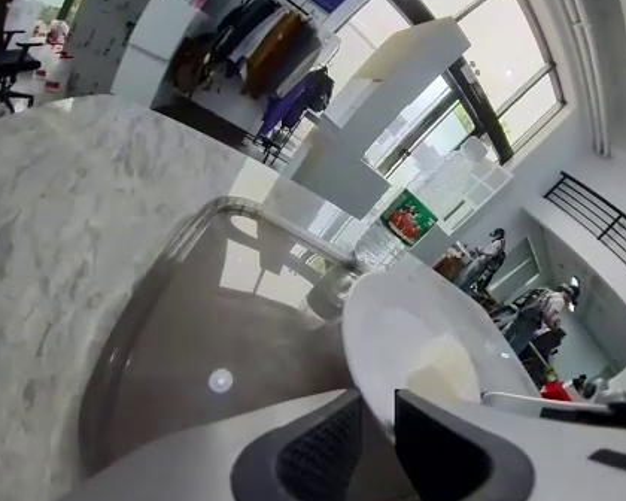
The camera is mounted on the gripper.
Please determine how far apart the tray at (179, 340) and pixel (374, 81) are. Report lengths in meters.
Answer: 1.772
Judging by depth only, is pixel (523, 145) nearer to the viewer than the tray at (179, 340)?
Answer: No
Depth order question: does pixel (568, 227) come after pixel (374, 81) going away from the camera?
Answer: Yes
